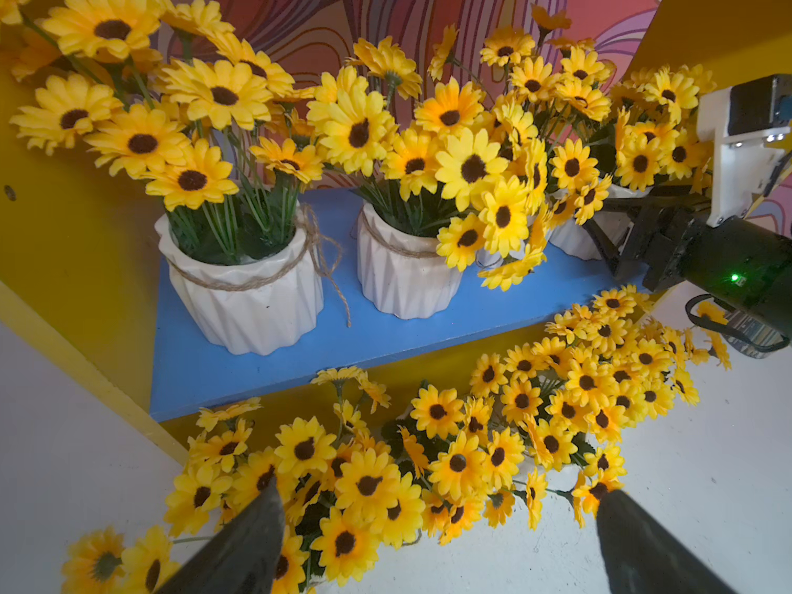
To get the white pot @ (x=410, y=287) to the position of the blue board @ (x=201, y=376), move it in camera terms 13.9cm left, 5.8cm down and 2.7cm back.
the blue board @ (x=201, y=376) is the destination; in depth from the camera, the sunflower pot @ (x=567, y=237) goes closer
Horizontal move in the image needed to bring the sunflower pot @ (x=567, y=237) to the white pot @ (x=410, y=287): left.
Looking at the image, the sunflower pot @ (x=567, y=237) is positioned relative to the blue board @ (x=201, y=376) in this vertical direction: up.
